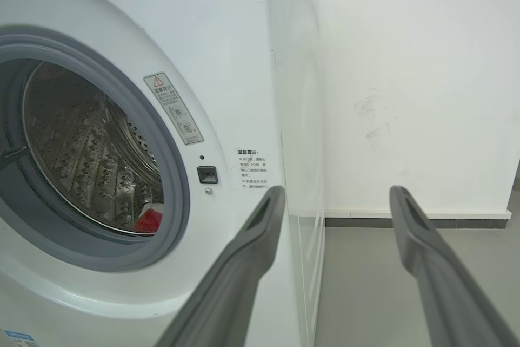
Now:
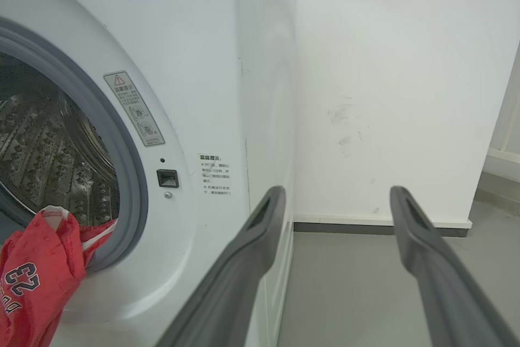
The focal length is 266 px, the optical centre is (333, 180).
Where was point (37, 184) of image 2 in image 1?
[86, 188]
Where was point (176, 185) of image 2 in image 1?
[216, 181]
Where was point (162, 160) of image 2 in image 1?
[201, 157]
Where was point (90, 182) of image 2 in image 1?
[132, 184]
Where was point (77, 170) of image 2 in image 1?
[121, 174]
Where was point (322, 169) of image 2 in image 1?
[351, 164]
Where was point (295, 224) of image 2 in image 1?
[326, 219]
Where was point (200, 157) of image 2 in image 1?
[238, 152]
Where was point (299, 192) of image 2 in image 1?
[331, 187]
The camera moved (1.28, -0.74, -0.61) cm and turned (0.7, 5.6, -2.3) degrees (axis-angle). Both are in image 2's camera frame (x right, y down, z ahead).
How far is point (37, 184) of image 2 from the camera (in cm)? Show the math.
Match in image 1: (86, 188)
Lens distortion: too large to triangulate
Depth ~ 54.3 cm
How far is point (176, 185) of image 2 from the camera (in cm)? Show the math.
Match in image 1: (216, 181)
Lens distortion: small
Corrected for the turn = (216, 181) rotated by (-0.7, -5.6, 2.3) degrees = (183, 179)
Disparity in x = 183 - 176 = 7 px, too small to triangulate
Depth ~ 31.8 cm
